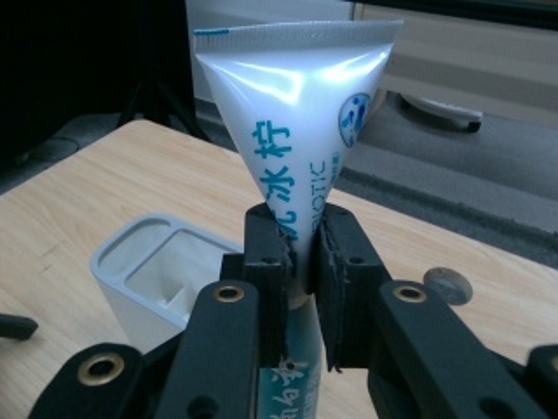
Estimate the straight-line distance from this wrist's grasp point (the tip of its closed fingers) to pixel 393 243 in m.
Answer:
0.365

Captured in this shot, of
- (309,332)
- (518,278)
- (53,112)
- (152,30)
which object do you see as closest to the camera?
(309,332)

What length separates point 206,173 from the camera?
547mm

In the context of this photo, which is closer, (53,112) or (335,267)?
(335,267)

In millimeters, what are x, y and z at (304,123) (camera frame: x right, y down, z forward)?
(5, -18, 81)

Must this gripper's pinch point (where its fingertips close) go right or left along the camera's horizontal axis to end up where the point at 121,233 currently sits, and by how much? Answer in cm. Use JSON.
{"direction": "left", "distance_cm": 13.1}

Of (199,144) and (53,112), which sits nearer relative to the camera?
(199,144)

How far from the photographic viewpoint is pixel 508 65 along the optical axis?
119.2cm

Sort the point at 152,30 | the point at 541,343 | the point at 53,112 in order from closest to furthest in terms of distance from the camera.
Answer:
the point at 541,343, the point at 152,30, the point at 53,112

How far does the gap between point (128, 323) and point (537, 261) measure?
4.444 ft

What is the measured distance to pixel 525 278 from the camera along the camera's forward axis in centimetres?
41.7

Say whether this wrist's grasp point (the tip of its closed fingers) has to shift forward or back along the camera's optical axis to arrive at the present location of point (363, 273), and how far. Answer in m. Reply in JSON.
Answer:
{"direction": "back", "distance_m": 0.036}

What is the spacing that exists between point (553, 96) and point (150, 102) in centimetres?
142.8

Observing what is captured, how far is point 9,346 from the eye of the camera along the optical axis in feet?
1.116

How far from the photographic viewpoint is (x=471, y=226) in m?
1.366

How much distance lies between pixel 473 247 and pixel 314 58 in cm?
43.6

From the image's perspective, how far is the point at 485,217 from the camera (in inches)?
54.99

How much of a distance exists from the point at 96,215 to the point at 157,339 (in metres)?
0.257

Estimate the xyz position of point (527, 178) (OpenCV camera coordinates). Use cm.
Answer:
(100.5, -12.4, 156.9)

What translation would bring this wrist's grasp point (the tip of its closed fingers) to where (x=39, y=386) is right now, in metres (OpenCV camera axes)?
(-0.210, 0.146, 0.202)

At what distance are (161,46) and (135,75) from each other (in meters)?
0.161

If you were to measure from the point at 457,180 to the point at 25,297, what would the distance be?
1.544 m

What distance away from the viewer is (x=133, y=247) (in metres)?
0.316

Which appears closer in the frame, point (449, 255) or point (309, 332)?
point (309, 332)

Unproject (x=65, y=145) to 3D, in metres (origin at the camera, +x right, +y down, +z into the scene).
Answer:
(-0.960, -0.287, 1.657)

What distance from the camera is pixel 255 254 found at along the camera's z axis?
0.261 ft

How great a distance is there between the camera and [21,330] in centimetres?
33.5
